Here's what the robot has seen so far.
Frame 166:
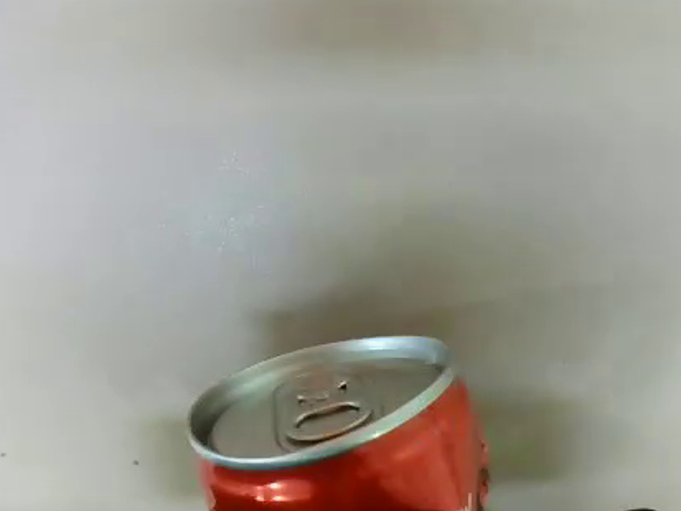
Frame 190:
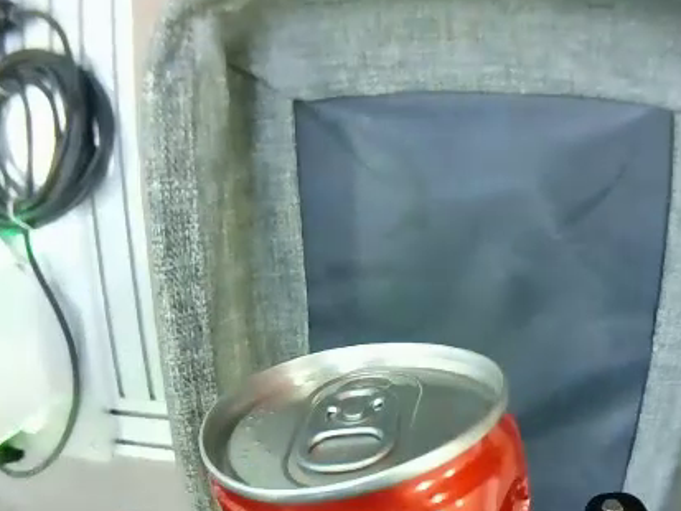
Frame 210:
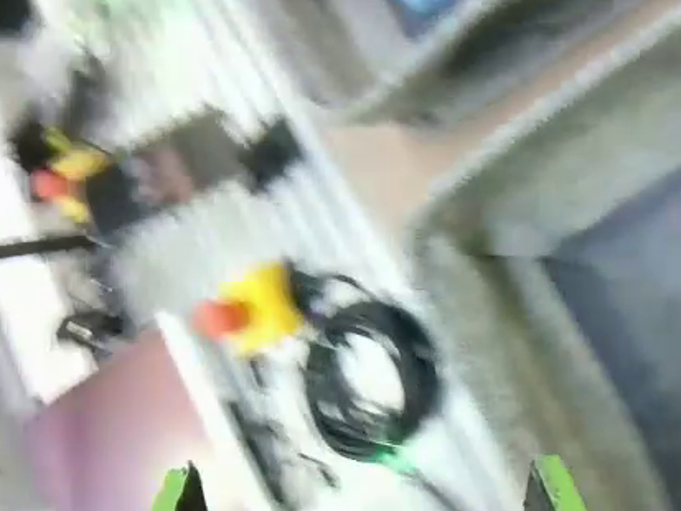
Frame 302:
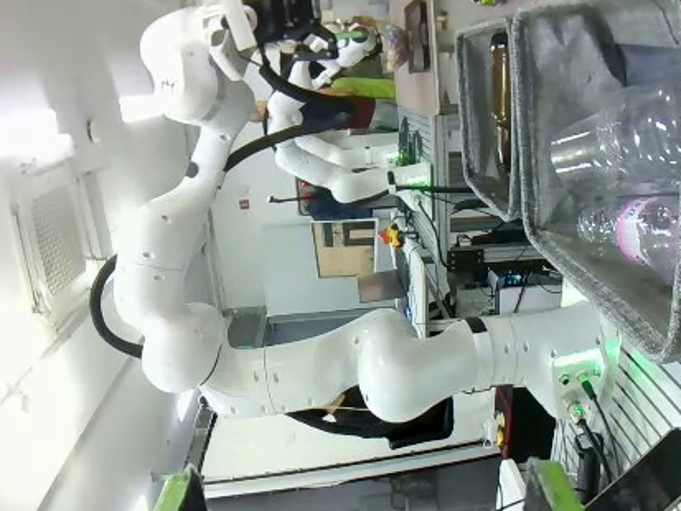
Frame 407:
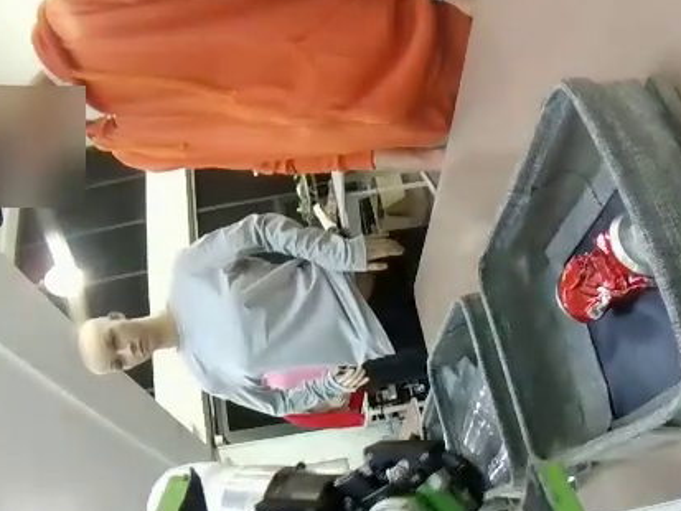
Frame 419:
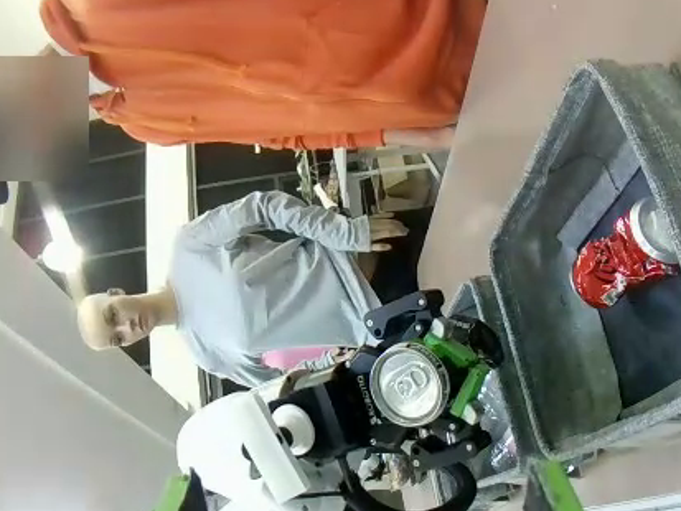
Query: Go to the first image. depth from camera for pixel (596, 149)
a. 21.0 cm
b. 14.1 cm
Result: b.
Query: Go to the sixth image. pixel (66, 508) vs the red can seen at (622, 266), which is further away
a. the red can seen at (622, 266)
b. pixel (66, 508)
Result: b.
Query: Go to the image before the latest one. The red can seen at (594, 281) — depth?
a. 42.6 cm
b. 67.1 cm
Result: a.
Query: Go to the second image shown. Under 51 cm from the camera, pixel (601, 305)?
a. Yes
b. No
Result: a.
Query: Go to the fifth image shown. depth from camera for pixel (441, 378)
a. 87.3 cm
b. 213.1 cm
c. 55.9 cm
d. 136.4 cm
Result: a.
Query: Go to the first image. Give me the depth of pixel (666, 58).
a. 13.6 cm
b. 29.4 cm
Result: a.
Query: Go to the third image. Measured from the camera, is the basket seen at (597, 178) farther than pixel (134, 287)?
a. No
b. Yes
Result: a.
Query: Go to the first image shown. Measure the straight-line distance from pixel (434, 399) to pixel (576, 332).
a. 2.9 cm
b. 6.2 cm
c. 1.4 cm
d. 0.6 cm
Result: b.
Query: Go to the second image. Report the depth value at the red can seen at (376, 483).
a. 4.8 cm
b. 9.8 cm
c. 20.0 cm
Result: b.
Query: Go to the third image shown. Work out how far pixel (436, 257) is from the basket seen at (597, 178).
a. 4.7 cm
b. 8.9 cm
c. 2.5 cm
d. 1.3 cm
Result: b.
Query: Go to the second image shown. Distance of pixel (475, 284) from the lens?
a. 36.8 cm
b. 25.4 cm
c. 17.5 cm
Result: b.
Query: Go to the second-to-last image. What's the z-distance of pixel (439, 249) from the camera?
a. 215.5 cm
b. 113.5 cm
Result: b.
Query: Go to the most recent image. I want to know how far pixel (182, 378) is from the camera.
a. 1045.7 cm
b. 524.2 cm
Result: b.
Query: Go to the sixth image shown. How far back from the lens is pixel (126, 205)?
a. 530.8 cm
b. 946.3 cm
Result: a.
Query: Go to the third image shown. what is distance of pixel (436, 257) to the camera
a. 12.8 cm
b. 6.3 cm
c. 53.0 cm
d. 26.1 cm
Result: d.
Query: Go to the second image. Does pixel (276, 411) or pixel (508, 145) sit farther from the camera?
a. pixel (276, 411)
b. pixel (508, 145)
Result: b.
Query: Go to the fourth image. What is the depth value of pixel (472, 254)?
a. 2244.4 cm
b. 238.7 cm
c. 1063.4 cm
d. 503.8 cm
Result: b.
